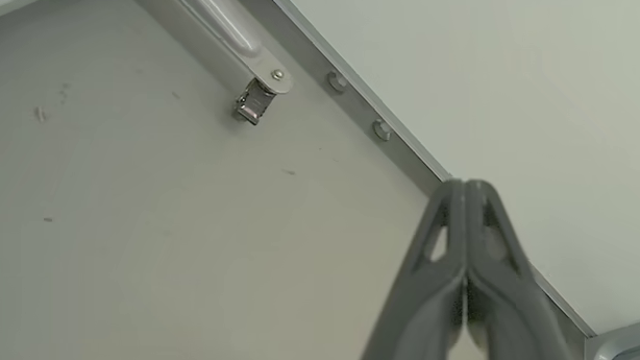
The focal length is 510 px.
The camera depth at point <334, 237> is 64.6cm.
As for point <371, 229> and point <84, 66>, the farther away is point <371, 229>.
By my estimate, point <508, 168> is 67.8cm from the camera.
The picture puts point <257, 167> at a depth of 62.1cm.
